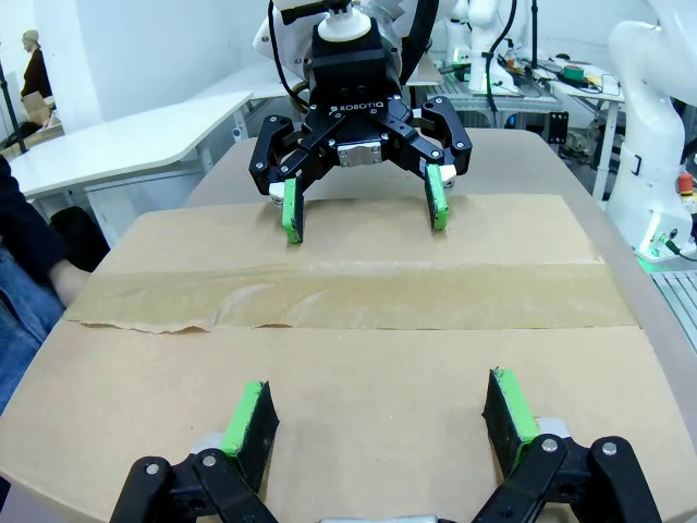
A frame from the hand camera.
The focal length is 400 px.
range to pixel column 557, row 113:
53.2 inches
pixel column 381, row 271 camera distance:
8.7 inches
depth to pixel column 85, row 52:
46.4 inches
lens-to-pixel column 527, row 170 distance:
21.3 inches
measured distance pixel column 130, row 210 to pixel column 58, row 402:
66.7 inches
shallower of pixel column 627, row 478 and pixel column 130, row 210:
Pixel column 627, row 478
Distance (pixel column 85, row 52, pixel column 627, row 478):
72.3 inches
